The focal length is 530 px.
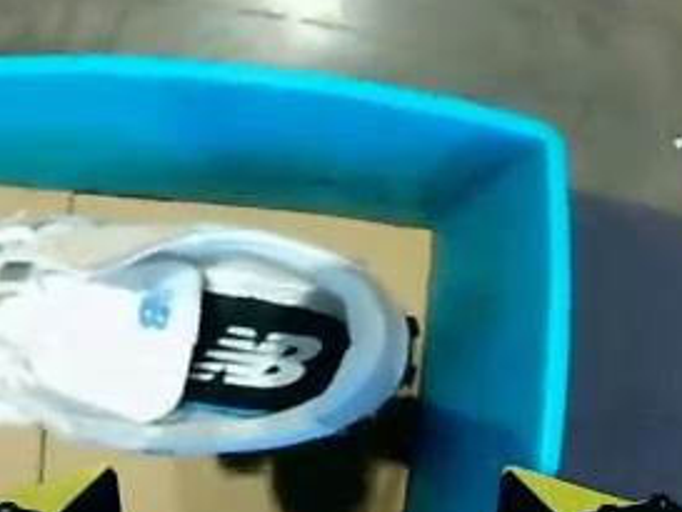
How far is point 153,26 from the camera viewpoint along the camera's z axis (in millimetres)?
1160

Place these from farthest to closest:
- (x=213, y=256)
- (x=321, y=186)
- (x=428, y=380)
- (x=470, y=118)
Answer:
1. (x=428, y=380)
2. (x=321, y=186)
3. (x=213, y=256)
4. (x=470, y=118)

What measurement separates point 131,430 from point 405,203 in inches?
6.69

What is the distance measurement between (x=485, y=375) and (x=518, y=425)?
3.6 cm

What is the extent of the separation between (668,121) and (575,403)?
1.465m

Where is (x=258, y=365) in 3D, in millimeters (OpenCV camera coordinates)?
(-36, 49, 228)

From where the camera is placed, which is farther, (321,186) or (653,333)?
(653,333)

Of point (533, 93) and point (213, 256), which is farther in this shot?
point (533, 93)

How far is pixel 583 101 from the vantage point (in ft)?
4.318

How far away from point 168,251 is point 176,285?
0.049 feet

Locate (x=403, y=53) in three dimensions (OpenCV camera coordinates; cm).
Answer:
(16.0, -50.8, 124.8)

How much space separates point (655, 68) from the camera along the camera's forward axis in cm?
140.8

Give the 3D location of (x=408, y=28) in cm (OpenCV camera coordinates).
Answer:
(17.9, -59.0, 126.8)

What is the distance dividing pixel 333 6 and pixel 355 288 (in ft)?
4.112

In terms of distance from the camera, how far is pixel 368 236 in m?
0.300

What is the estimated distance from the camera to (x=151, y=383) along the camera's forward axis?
7.44 inches

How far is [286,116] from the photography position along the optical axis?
7.29 inches

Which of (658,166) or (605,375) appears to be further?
(658,166)

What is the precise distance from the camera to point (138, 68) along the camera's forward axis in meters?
0.159

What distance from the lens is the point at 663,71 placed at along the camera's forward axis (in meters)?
1.413

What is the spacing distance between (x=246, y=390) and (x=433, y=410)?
10.0 centimetres

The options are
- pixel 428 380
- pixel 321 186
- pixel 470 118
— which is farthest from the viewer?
pixel 428 380

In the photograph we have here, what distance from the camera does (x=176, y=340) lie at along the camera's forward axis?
7.76 inches
